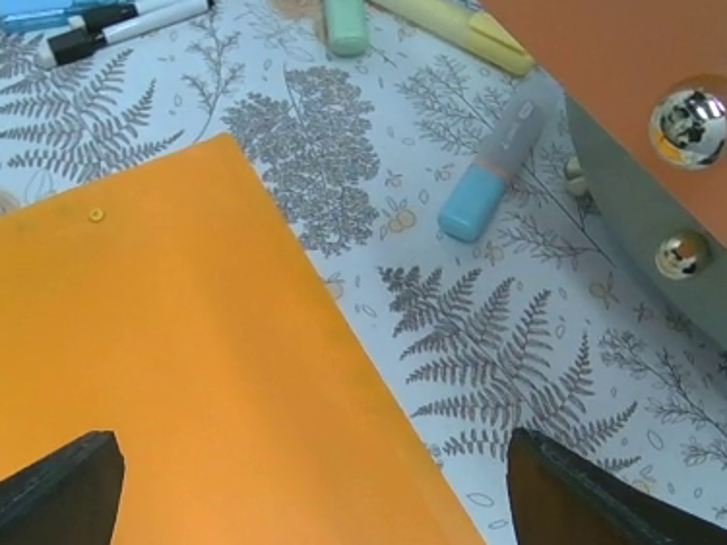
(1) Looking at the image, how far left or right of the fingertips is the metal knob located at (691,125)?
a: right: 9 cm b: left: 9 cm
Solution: a
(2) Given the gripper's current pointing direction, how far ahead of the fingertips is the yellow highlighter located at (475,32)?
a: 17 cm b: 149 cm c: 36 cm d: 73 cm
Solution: c
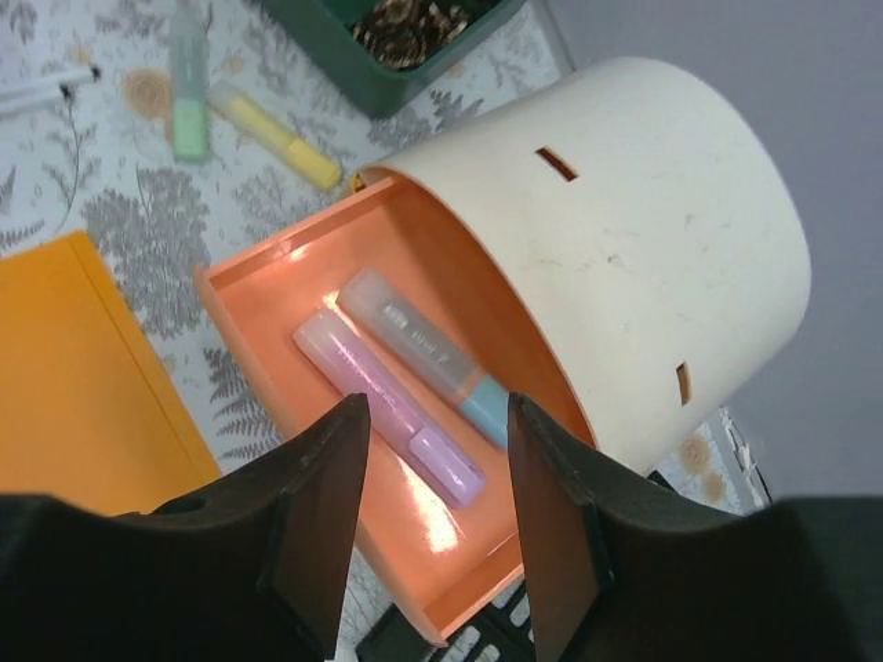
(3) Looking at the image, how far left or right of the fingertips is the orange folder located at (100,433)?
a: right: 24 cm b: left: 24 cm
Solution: b
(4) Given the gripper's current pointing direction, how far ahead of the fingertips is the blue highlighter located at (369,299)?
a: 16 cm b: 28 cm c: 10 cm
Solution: c
